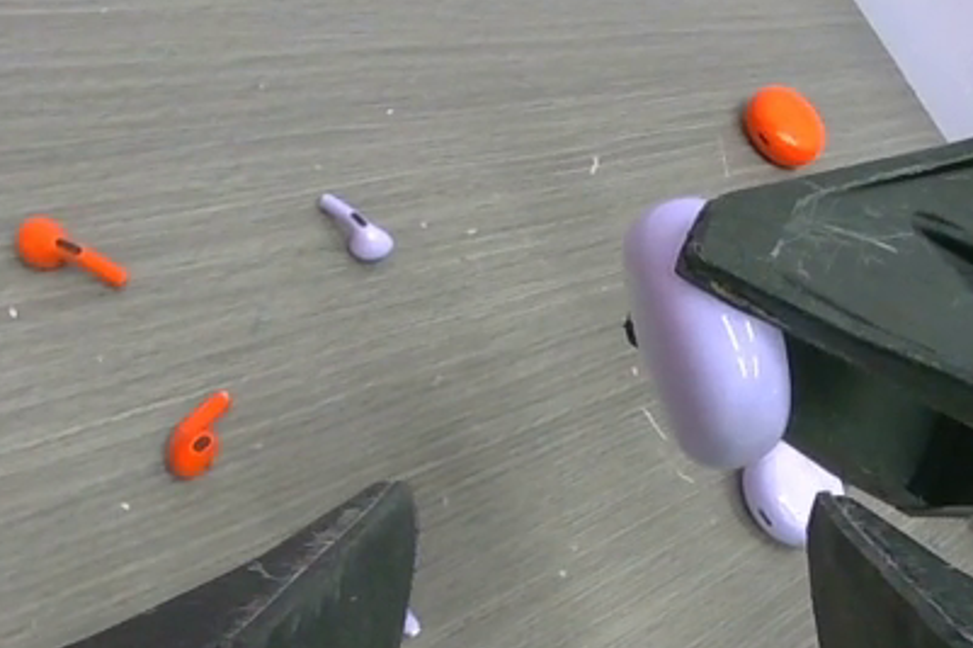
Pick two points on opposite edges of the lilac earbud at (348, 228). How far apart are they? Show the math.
Real span ≈ 3.3 cm
Opposite edges: (320, 208), (387, 257)
Span in pixels = √((387 − 320)² + (257 − 208)²) = 83 px
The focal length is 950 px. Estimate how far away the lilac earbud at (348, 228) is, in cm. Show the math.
Depth = focal length × real span ÷ span in pixels = 950 × 3.3 ÷ 83 = 37.8 cm
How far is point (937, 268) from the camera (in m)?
0.147
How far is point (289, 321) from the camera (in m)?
0.337
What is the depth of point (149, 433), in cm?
29.4
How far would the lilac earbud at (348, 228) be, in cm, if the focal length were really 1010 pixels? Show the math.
Depth = focal length × real span ÷ span in pixels = 1010 × 3.3 ÷ 83 = 40.2 cm
